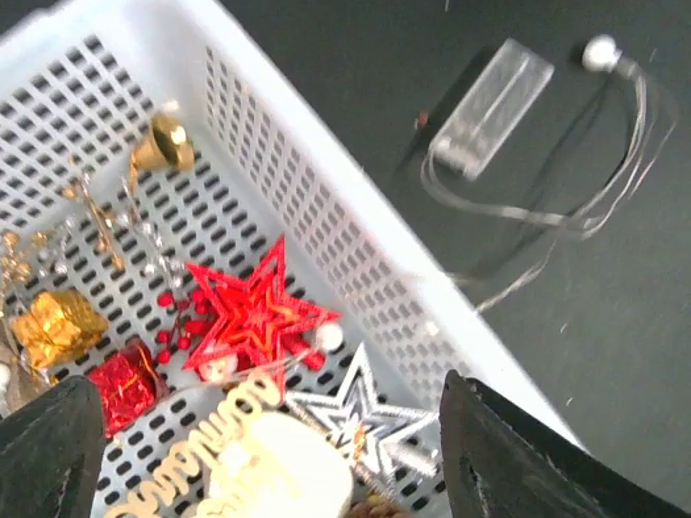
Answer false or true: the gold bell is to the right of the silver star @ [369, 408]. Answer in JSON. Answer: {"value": "false"}
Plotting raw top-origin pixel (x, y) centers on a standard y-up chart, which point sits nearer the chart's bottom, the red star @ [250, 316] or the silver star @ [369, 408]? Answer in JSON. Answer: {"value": "the red star"}
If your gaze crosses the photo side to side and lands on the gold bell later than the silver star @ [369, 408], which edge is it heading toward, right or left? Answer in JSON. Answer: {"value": "left"}
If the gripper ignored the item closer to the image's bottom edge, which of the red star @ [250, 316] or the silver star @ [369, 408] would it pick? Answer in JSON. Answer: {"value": "the red star"}
